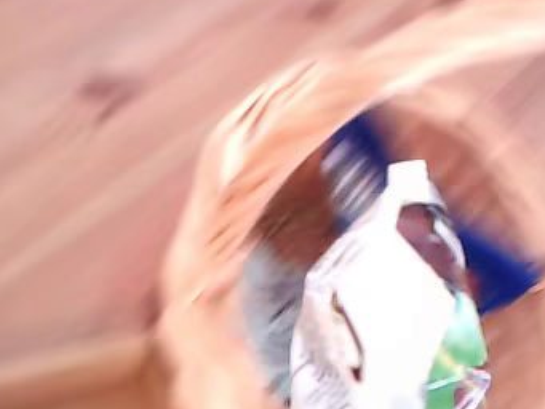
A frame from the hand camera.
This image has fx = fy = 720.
**Question:** how far away is the spot at pixel (31, 288) from the camera in this shot
Reply in plain English.
**Answer:** The camera is 38.3 cm from the spot at pixel (31, 288).

**Question:** With the spot at pixel (454, 48) as zero, what's the depth of the spot at pixel (125, 266)? Reply in plain English.
**Answer:** The spot at pixel (125, 266) is 20.9 cm farther back.

**Question:** Depth of the spot at pixel (128, 66) from the viewer? Reply in plain English.
**Answer:** 45.4 cm, roughly.

